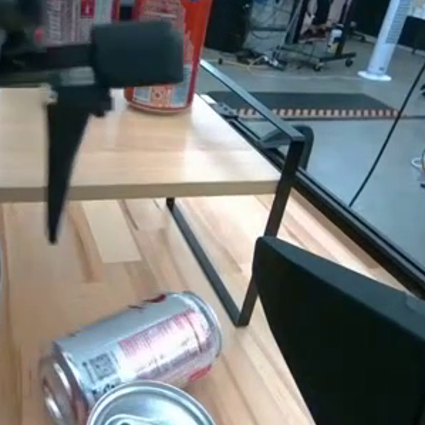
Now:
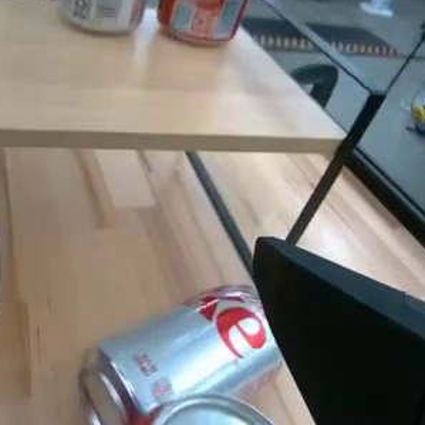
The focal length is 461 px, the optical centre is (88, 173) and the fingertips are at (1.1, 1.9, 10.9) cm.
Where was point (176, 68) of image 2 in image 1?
[142, 134]
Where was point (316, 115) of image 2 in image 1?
[259, 163]
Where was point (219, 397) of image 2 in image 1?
[157, 385]
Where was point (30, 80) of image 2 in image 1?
[16, 150]
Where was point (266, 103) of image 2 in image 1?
[217, 156]
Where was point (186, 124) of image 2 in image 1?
[148, 176]
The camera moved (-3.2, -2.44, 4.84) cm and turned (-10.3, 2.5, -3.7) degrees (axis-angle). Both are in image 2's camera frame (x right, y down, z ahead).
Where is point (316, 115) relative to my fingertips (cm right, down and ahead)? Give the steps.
In image 1: (259, 163)
Lens distortion: small
Without the rotation = (259, 163) rotated by (10.3, -2.5, 3.7) degrees = (242, 90)
Parallax in x = 242 - 316 = -74 px
Pixels from centre = 242 - 88 = 154 px
Depth = (focal length * move right - pixels from centre * move ahead) / parallax = (461 * (-3.2) - 154 * 4.84) / (-74) = (-1475.2 - 745.36) / (-74) = -2220.56 / (-74) = 30.0 cm
Right of the camera = (x - centre x) * depth / focal length = (316 - 88) * 30.0 / 461 = 14.8 cm
Down from the camera = (y - centre y) * depth / focal length = (115 - 173) * 30.0 / 461 = -3.8 cm
From the fingertips = (right, down, depth) - fingertips = (14.8, -3.8, 30.0) - (1.1, 1.9, 10.9) = (13.7, -5.7, 19.1) cm
If I closed now, would that point be between the fingertips? no
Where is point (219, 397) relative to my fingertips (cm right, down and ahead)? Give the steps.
In image 1: (157, 385)
Lens distortion: small
Without the rotation = (157, 385) rotated by (10.3, -2.5, 3.7) degrees = (123, 294)
Parallax in y = 294 - 397 = -103 px
Pixels from centre = 294 - 173 = 121 px
Depth = (focal length * move down - pixels from centre * move ahead) / parallax = (461 * (-2.44) - 121 * 4.84) / (-103) = (-1124.84 - 585.64) / (-103) = -1710.48 / (-103) = 16.6 cm
Right of the camera = (x - centre x) * depth / focal length = (219 - 88) * 16.6 / 461 = 4.7 cm
Down from the camera = (y - centre y) * depth / focal length = (397 - 173) * 16.6 / 461 = 8.1 cm
From the fingertips = (right, down, depth) - fingertips = (4.7, 8.1, 16.6) - (1.1, 1.9, 10.9) = (3.6, 6.2, 5.7) cm
If I closed now, would that point be between the fingertips? no
